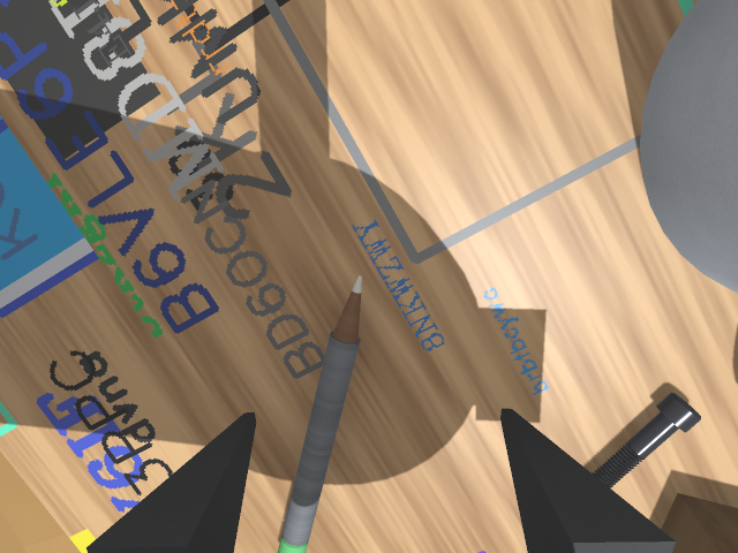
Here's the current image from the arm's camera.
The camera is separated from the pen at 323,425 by 14.8 cm.
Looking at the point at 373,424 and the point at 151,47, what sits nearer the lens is the point at 151,47.
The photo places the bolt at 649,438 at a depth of 14.2 cm.
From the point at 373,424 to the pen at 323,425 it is 1.6 cm.
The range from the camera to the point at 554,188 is 13.4 cm.
